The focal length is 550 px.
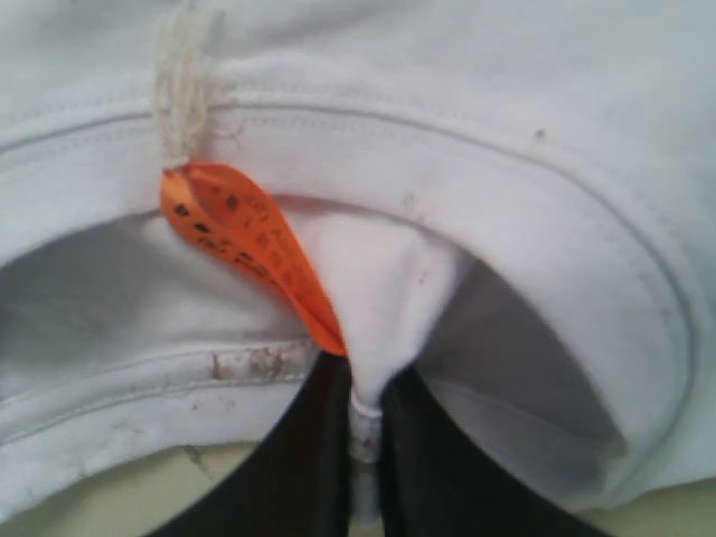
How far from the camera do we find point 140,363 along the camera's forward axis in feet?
0.429

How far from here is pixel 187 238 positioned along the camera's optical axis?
0.384 feet

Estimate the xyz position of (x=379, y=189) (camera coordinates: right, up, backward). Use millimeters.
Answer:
(5, 11, -113)

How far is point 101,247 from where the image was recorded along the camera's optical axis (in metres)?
0.119

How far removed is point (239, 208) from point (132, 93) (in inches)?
1.27

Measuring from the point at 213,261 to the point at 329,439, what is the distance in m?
0.054

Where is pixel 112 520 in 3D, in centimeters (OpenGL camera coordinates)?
(-6.3, -7.1, -14.3)

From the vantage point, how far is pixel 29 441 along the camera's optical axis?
132 mm

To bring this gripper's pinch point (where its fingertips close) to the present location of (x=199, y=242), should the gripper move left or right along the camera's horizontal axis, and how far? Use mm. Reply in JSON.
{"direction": "left", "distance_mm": 35}

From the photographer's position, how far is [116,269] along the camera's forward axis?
4.82 inches

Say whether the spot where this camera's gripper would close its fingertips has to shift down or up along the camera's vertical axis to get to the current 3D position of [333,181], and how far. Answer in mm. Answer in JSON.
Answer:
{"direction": "up", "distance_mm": 45}

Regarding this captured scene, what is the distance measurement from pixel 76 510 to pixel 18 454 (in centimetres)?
2.3

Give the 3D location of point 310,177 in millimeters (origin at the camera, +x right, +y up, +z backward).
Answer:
(-9, 14, -114)

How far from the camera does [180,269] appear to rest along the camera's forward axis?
12.2 cm

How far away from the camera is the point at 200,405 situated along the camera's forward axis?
13.2 cm

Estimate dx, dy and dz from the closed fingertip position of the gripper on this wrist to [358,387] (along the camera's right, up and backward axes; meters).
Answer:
(-0.001, 0.006, 0.022)

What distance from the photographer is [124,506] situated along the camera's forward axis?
142mm

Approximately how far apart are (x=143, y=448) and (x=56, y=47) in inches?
3.60

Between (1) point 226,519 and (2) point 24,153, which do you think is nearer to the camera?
(1) point 226,519

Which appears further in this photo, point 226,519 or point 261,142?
point 261,142

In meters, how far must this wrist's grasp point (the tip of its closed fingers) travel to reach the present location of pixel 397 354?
0.022

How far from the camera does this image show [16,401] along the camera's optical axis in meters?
0.131

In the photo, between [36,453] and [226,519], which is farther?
[36,453]

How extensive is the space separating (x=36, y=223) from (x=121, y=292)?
24 millimetres

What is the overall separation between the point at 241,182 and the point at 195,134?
0.047ft
